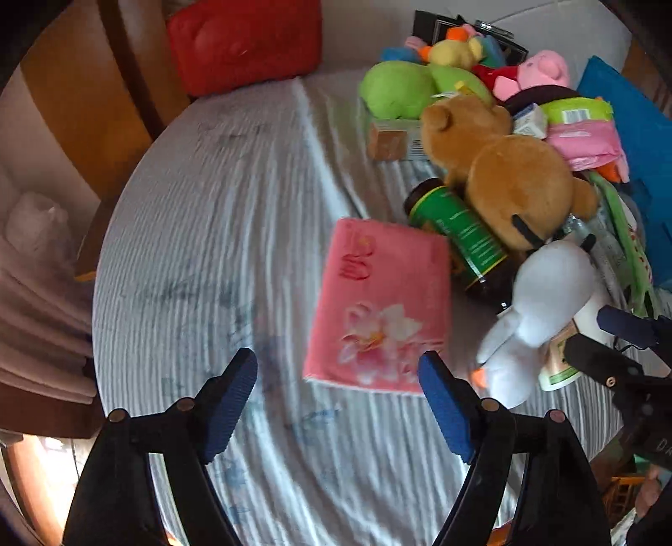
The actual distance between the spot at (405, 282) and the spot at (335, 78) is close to 51.8 centimeters.
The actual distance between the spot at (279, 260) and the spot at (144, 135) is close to 54.9 centimeters.
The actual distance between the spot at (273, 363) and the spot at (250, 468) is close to 9.6 centimeters.
